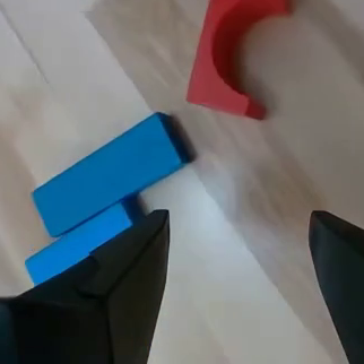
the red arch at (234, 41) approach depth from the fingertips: 3.6 inches
